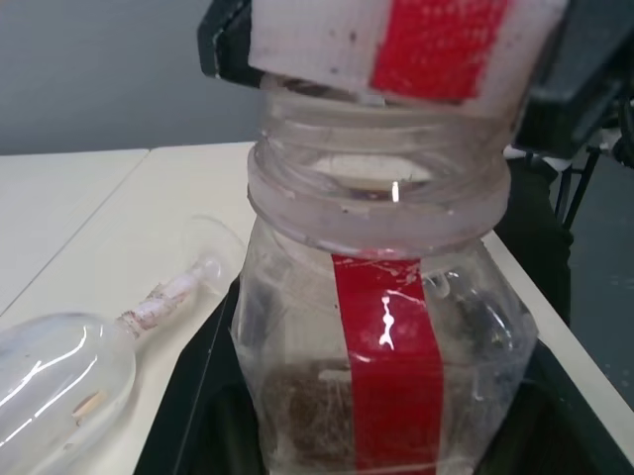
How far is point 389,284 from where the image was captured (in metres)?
0.061

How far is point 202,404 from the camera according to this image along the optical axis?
0.186 ft

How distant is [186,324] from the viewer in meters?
0.258

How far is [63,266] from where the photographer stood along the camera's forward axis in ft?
1.079

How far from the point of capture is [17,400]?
16.9 centimetres

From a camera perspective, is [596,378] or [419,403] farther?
[596,378]

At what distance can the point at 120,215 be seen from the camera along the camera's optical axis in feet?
1.300

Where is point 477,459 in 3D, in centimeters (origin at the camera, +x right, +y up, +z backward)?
(2.6, -3.5, -6.1)

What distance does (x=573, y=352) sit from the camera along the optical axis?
230 millimetres

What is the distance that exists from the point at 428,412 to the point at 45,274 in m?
0.359

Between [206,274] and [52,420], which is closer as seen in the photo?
[52,420]

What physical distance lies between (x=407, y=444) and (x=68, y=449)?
190 mm

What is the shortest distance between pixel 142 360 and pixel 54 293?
121 mm

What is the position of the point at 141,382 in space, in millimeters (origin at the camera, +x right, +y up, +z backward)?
(-102, -82, -225)

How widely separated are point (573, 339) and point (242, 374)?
0.248 meters

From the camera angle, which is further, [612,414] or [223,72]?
[612,414]

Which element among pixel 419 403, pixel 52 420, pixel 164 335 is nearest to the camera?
pixel 419 403

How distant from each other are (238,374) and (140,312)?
0.594ft

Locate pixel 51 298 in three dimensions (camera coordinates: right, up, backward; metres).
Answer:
(-0.204, -0.044, -0.297)

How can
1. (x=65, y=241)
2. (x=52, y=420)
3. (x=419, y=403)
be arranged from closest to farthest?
(x=419, y=403), (x=52, y=420), (x=65, y=241)

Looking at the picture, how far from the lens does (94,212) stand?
40.7 centimetres

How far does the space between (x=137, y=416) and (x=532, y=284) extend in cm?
26.6

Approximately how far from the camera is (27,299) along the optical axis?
0.299 metres
